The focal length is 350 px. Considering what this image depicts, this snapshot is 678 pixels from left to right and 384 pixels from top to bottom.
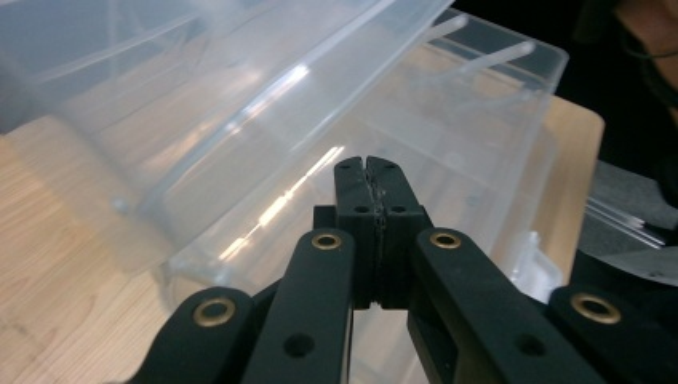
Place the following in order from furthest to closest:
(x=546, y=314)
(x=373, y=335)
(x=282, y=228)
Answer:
(x=282, y=228) → (x=373, y=335) → (x=546, y=314)

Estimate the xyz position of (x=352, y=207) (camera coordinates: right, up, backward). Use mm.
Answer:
(3, -4, -89)

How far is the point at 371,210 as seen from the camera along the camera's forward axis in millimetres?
88

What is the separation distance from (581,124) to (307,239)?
0.567 meters

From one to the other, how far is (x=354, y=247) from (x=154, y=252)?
300mm

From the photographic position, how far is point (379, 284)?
0.294ft

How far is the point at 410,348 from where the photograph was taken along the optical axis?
291 millimetres

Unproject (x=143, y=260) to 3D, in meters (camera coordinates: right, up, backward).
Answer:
(-0.177, -0.061, -0.312)

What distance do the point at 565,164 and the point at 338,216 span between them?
0.469m

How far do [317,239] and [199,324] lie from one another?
1.21 inches

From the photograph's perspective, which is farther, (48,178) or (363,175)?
(48,178)

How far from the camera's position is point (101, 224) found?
0.332m

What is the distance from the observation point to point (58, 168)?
1.198 feet

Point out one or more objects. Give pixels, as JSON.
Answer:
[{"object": "lid", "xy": [240, 88]}]

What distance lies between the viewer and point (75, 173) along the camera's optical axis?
0.362 meters

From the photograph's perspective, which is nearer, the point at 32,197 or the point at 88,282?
the point at 88,282

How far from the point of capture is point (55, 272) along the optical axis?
30.2 cm

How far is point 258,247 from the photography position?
32.8 centimetres
